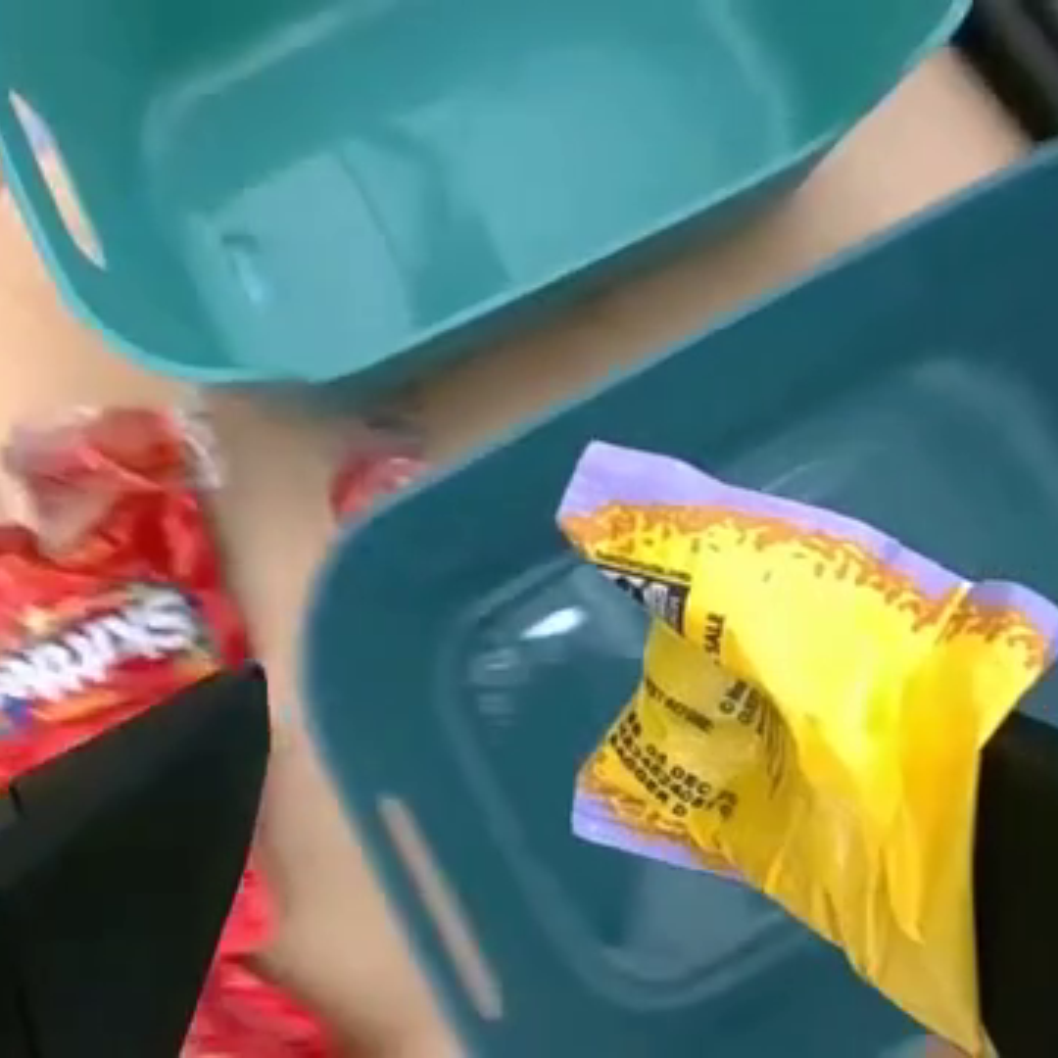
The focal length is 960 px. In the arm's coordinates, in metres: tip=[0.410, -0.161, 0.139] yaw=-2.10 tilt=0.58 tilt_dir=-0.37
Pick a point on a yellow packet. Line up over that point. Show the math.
Yellow packet: at (806, 706)
Where the gripper would land: (585, 725)
Error right in the picture ≈ 0.022 m
Error up in the picture ≈ -0.001 m
Picture right, in the arm's axes = (cos(yaw), sin(yaw)) = (cos(-2.10), sin(-2.10)) = (-0.505, -0.863)
Picture up, in the arm's axes = (-sin(yaw), cos(yaw)) = (0.863, -0.505)
Move = error right · picture right + error up · picture up = 0.022 · (-0.505, -0.863) + (-0.001) · (0.863, -0.505) = (-0.012, -0.018) m
Target = tip + move = (0.410, -0.161) + (-0.012, -0.018) = (0.398, -0.179) m
Length of the move = √((-0.012)² + (-0.018)²) = 0.022 m
Lined up before moving (within 0.02 m)? 0.022 ≥ 0.02, so no
